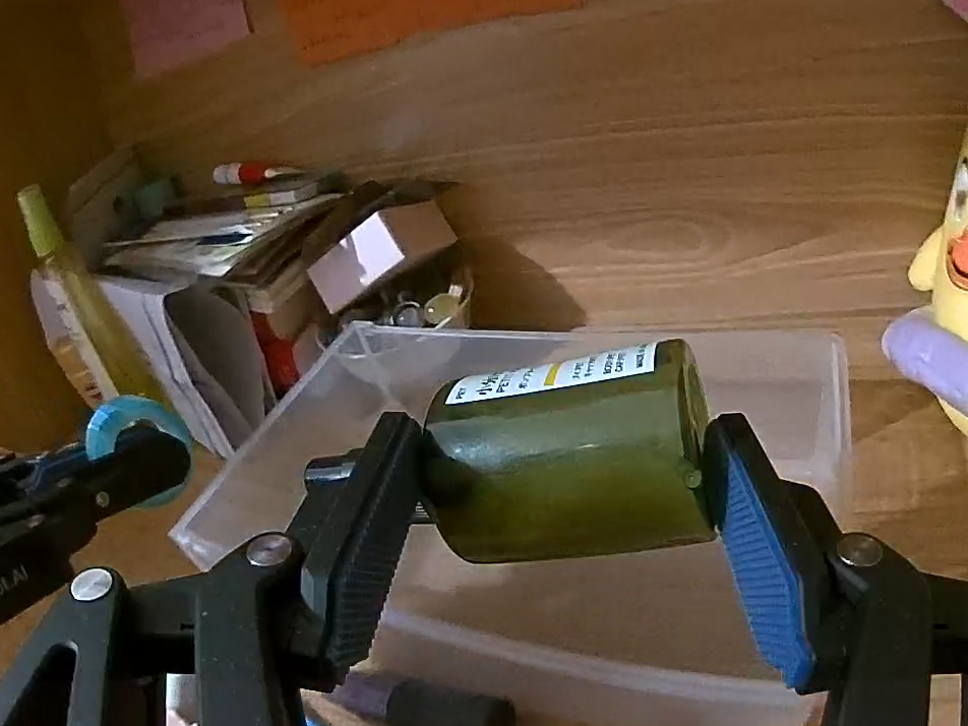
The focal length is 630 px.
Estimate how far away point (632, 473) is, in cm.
10.3
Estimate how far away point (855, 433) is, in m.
0.294
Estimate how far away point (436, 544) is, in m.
0.293
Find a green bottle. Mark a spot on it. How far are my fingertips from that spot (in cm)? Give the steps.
Where the fingertips would meet: pixel (563, 448), depth ≈ 12.9 cm
Green bottle: pixel (571, 459), depth ≈ 10.6 cm
Forward = object depth − fingertip depth = 10.6 − 12.9 = -2.3 cm
Right of the fingertips ≈ 0.1 cm
Down from the fingertips ≈ -0.4 cm
Total distance = √(forward² + right² + down²) = √((-2.3)² + 0.1² + (-0.4)²) = 2.3 cm
